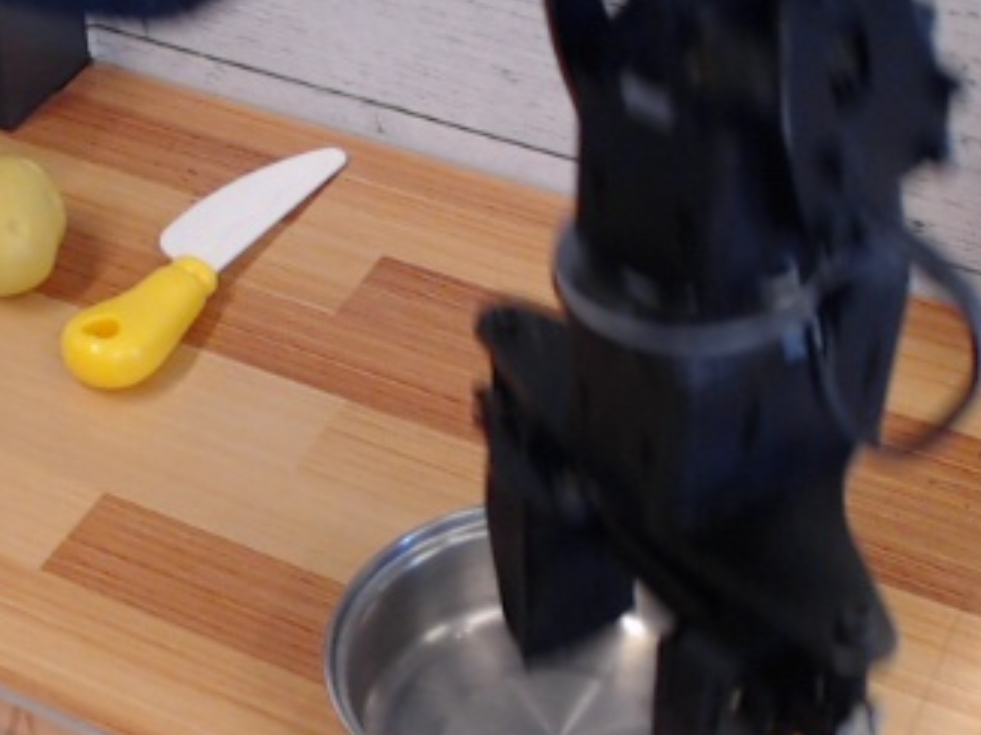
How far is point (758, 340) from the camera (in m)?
0.267
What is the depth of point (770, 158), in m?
0.251
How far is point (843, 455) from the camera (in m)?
0.309
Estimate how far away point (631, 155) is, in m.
0.259
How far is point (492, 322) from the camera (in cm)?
33.9
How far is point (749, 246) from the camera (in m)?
0.260
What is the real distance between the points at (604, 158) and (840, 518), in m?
0.077
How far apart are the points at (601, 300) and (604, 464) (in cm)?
4.3
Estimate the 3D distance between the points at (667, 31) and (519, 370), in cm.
8.3
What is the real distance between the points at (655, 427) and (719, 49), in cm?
6.1
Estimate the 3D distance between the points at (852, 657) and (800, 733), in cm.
2.7
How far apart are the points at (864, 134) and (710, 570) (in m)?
0.078
